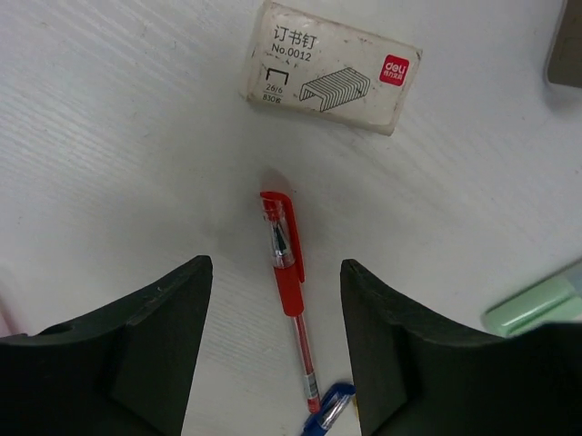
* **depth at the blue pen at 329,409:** 21.8 cm
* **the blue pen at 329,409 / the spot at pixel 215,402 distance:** 7.0 cm
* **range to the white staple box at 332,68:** 11.3 cm
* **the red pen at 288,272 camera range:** 16.1 cm
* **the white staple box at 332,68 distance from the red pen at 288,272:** 8.7 cm
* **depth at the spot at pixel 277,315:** 18.2 cm
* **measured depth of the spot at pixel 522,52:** 13.2 cm
